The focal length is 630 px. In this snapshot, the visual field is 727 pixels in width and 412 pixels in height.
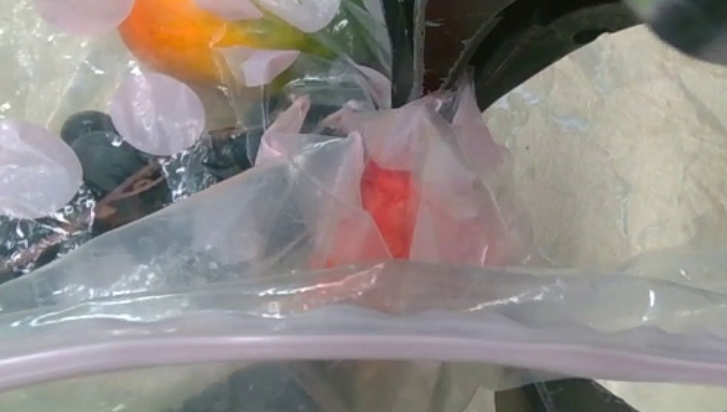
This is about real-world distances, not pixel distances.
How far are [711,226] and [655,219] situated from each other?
23mm

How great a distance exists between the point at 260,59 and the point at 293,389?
124 mm

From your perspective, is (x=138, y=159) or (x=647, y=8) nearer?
(x=647, y=8)

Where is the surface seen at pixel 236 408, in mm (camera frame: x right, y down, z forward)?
(-17, 27, 89)

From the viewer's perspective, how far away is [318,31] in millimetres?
196

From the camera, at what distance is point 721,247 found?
8.96 inches

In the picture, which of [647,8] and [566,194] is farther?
[566,194]

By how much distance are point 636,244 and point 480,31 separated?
0.14m

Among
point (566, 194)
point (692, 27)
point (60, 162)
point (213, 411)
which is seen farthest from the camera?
point (566, 194)

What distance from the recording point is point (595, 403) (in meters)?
0.08

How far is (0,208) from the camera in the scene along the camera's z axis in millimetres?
190

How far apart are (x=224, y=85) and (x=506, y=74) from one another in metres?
0.09

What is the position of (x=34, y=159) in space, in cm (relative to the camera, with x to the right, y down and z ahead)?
(-9.1, -1.3, 19.2)

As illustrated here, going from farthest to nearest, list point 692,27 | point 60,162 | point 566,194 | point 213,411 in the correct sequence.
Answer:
point 566,194
point 60,162
point 213,411
point 692,27

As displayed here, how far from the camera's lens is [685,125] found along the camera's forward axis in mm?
250

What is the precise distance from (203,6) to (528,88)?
0.13 m

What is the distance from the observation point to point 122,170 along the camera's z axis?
0.634 ft

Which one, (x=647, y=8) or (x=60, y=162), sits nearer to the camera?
(x=647, y=8)

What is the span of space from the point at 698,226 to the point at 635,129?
0.155 feet

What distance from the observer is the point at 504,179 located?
0.774ft

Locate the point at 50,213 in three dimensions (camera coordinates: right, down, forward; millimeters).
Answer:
(-86, 2, 189)

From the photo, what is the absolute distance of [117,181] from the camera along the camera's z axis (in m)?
0.19

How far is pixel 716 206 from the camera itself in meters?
0.23
